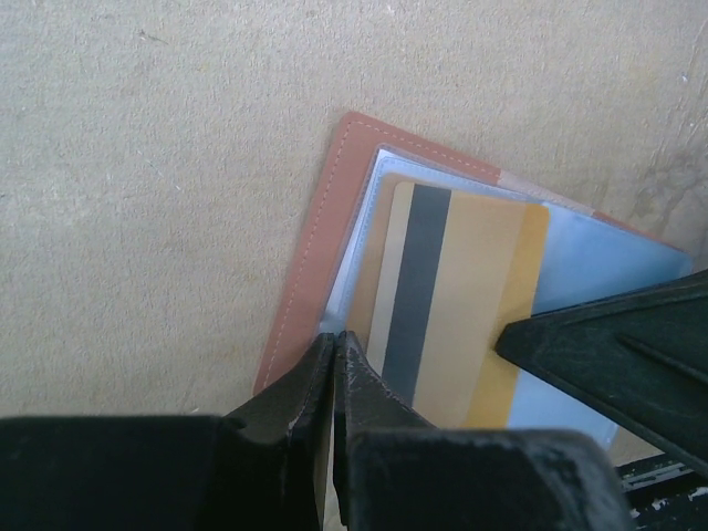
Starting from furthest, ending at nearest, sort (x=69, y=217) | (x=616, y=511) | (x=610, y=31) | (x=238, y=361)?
1. (x=610, y=31)
2. (x=238, y=361)
3. (x=69, y=217)
4. (x=616, y=511)

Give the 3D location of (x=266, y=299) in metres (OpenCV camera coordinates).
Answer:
(-0.032, 0.010, 0.147)

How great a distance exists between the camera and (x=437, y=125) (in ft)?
0.507

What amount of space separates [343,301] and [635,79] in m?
0.151

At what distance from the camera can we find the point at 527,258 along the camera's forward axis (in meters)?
0.149

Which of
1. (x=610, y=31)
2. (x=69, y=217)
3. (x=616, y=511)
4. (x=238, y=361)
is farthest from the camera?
(x=610, y=31)

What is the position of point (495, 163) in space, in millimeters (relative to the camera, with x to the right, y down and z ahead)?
(51, -40, 163)

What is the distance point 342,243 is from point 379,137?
0.039 metres

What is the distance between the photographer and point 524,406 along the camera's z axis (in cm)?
17.3

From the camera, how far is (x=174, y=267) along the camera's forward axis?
0.451 ft

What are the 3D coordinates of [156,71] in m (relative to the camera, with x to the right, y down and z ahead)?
(-0.061, -0.059, 0.128)

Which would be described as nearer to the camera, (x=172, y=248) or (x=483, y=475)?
(x=483, y=475)

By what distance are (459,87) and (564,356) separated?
10.0 centimetres

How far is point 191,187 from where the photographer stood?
5.32 inches

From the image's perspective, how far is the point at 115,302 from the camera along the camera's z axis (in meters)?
0.134

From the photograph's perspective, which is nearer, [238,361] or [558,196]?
[238,361]

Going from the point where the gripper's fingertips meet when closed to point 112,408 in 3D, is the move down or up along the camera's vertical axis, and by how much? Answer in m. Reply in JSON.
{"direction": "down", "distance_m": 0.021}

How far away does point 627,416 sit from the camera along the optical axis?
0.130 metres

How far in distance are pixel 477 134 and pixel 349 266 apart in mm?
68

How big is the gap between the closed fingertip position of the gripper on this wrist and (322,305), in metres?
0.014

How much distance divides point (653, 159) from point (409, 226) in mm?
118

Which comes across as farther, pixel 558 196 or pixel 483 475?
pixel 558 196

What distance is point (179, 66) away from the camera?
129mm

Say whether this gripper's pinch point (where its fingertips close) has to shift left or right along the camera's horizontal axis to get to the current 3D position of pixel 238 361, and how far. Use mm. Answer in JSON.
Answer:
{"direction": "left", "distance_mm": 33}

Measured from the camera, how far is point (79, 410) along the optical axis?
0.136 meters

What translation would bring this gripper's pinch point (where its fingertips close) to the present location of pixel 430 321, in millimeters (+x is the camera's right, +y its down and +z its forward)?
(34, -6, 7)

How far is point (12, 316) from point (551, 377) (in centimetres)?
16.8
